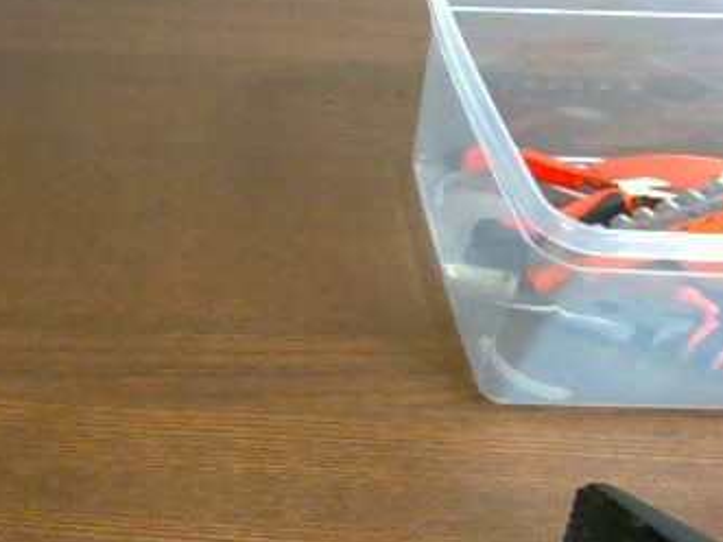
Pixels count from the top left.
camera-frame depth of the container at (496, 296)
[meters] Depth: 0.265 meters.
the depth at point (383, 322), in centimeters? The camera is 31.2 centimeters from point (383, 322).
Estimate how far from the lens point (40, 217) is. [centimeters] It's about 32.7 centimeters away.
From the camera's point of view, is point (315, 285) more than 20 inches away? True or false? false
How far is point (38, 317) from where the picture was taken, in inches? Somewhere near 11.2 inches.
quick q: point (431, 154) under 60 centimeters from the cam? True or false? true
